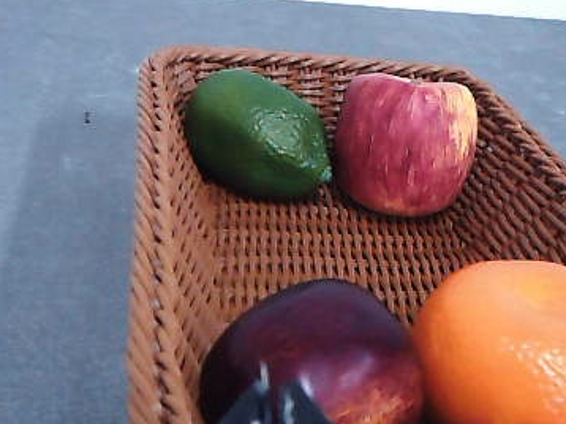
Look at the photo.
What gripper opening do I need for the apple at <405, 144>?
0.068 metres
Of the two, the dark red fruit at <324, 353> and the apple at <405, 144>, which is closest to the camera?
The dark red fruit is closer.
